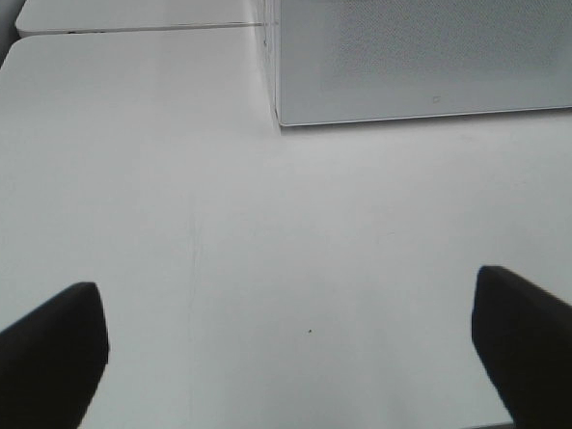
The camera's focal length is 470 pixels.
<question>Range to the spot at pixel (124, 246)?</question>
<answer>17.3 inches</answer>
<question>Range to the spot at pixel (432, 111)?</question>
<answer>21.1 inches</answer>
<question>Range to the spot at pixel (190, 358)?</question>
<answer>14.7 inches</answer>
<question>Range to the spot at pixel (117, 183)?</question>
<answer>19.2 inches</answer>
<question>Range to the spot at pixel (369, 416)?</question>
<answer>13.7 inches</answer>
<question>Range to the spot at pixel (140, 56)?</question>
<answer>24.8 inches</answer>
